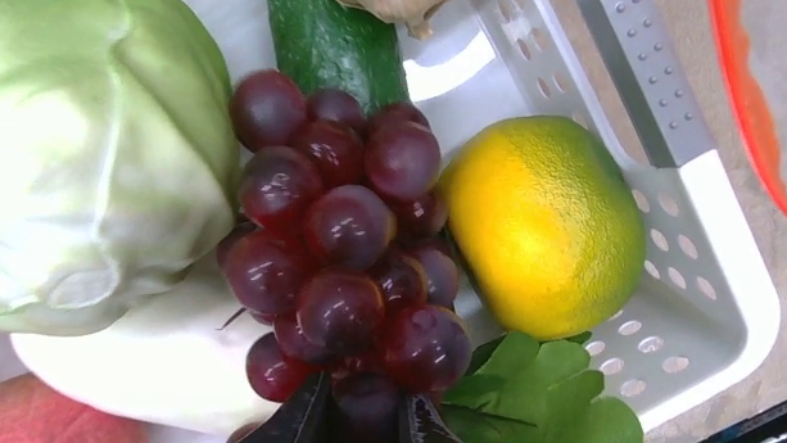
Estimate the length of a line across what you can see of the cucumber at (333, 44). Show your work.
Real size ≈ 3.9 cm
Endpoints: (277, 55), (395, 34)
Size in the image = sqrt((395 - 277)^2 + (55 - 34)^2) = 120 px
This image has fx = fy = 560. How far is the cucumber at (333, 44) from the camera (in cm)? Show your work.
Distance from the camera = focal length * real size / size in the image = 560 * 3.9 / 120 = 18.2 cm
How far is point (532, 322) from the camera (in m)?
0.169
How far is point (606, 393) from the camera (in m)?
0.179
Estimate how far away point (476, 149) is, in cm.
16.9
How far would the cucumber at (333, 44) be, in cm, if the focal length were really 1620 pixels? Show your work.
Distance from the camera = focal length * real size / size in the image = 1620 * 3.9 / 120 = 52.6 cm
